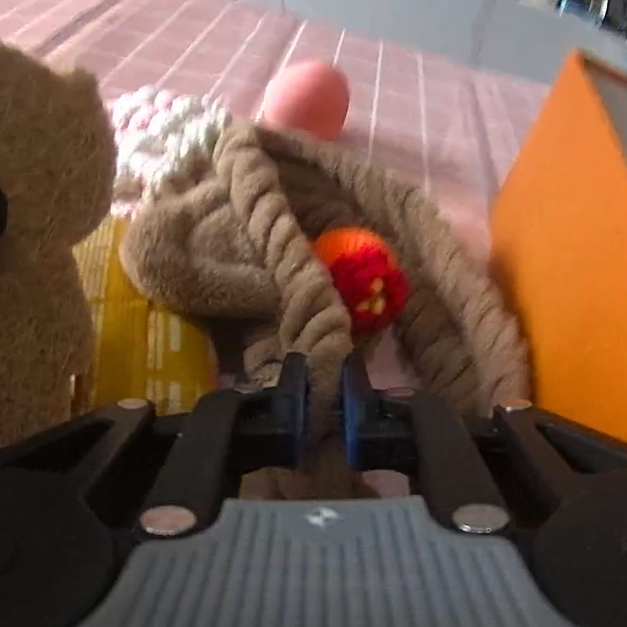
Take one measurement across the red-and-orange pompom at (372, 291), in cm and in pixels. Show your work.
True size: about 4.2 cm
Edge pixels: (345, 227), (387, 327)
Size in the image = sqrt((387 - 345)^2 + (327 - 227)^2) = 108 px
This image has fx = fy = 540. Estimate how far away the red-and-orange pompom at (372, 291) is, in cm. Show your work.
Depth = focal length * true size / size in the image = 540 * 4.2 / 108 = 21.0 cm
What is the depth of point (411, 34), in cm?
142.4
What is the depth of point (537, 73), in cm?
143.9
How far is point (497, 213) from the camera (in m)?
0.30
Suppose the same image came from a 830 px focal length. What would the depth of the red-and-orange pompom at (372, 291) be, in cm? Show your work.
Depth = focal length * true size / size in the image = 830 * 4.2 / 108 = 32.3 cm
